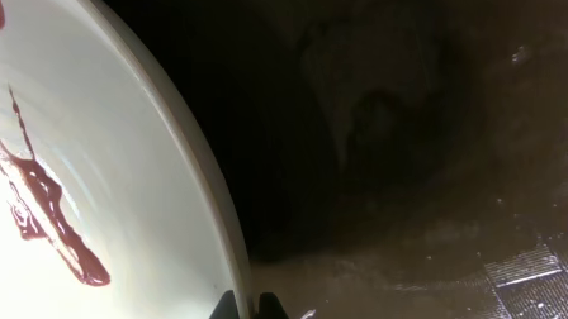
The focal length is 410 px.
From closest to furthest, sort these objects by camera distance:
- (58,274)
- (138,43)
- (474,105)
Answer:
(474,105) → (138,43) → (58,274)

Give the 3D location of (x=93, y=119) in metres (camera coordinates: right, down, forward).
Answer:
(-0.052, -0.011, 0.107)

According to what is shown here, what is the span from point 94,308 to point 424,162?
0.108m

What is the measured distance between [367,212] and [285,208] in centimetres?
2.0

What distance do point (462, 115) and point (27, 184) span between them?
4.84 inches

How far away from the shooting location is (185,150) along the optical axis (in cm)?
9.9

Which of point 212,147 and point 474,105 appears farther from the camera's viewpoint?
point 212,147

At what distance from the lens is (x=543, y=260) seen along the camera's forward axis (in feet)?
0.280

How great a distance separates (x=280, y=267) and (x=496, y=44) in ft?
0.233

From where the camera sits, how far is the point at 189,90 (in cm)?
10.3

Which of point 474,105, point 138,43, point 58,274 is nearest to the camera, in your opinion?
point 474,105

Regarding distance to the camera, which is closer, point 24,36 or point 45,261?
point 24,36

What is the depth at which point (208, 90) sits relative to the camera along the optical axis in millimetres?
101

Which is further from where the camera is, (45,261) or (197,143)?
(45,261)

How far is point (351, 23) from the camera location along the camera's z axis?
85 millimetres

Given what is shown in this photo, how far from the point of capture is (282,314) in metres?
0.079

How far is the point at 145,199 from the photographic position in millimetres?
109

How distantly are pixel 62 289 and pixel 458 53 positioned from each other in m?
0.132

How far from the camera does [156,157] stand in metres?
0.104

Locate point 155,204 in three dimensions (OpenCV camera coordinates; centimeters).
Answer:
(-3.5, 1.2, 10.8)

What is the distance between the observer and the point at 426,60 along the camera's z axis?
0.082 metres

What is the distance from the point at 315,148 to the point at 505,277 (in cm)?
4.8

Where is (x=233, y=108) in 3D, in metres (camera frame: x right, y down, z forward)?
(-0.012, -0.013, 0.100)
